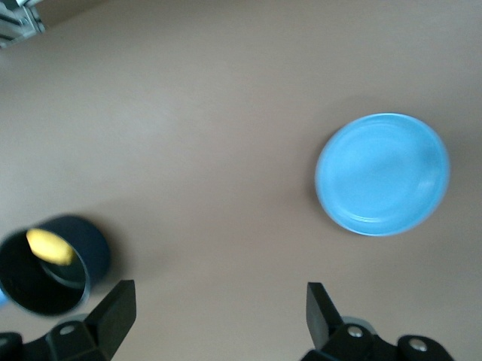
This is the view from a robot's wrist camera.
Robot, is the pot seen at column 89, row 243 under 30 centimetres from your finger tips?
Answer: No.
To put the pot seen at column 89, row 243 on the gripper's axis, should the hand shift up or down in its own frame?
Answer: Down.
